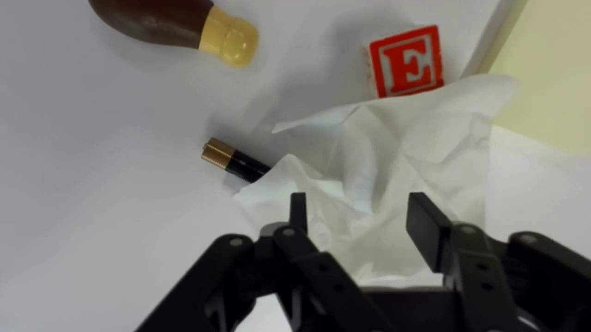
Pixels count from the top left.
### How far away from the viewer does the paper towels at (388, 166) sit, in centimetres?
Depth: 17.0 centimetres.

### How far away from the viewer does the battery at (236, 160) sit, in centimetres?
Depth: 19.4 centimetres.

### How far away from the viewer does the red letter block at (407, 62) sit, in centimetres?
Depth: 15.0 centimetres.

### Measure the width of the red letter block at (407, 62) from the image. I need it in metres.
0.030 metres or so.

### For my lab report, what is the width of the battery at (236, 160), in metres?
Best guess: 0.014 metres.

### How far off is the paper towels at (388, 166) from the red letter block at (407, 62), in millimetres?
Roughly 50 millimetres in a straight line.

